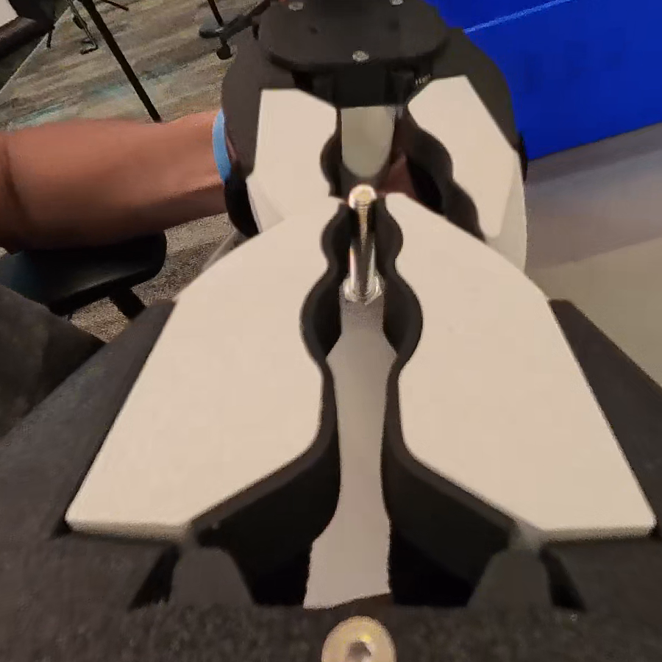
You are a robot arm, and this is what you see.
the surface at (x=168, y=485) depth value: 7.1 cm
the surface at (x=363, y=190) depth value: 12.7 cm
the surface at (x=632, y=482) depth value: 6.9 cm
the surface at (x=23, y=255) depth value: 50.5 cm
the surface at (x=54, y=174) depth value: 42.6 cm
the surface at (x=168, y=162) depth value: 41.1 cm
